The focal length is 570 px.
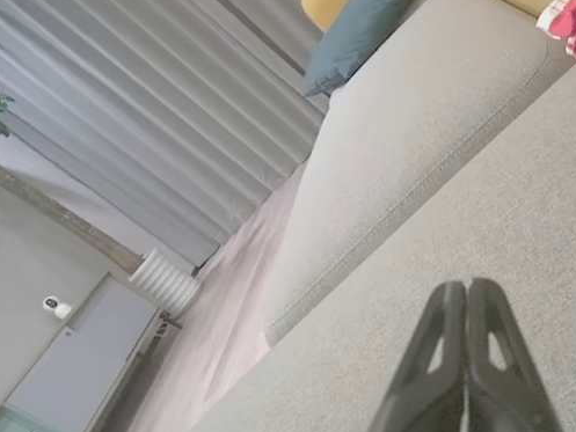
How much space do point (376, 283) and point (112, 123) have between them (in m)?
4.035

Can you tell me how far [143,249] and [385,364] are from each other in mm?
4048

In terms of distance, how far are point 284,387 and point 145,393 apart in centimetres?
281.4

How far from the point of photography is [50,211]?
12.663ft

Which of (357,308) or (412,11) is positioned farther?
(412,11)

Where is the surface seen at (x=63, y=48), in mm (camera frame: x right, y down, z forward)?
(-1318, -1020, 4084)

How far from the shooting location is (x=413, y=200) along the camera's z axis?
660mm

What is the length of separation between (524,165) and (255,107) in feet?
12.422

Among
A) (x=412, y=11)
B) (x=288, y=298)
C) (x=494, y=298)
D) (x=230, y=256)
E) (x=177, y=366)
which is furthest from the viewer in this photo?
(x=230, y=256)

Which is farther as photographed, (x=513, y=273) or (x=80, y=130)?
(x=80, y=130)

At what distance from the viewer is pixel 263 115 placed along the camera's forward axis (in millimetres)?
4056

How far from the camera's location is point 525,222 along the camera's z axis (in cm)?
28.4

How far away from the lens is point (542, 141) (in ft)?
1.100

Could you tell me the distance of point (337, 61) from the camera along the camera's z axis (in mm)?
1731

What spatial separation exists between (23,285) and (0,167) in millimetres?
766

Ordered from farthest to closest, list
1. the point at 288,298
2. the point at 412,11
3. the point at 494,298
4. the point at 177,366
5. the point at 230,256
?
the point at 230,256 → the point at 177,366 → the point at 412,11 → the point at 288,298 → the point at 494,298

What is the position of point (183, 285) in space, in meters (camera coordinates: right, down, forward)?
(-0.605, 0.429, 3.789)

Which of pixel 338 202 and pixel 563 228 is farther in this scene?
pixel 338 202

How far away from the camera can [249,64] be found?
393.7cm

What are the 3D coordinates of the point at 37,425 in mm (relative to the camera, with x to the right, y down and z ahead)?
(-971, 845, 2591)

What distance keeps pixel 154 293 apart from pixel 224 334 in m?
1.263

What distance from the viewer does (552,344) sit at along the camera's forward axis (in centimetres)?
21.0

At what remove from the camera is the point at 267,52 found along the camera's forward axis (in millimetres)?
3893
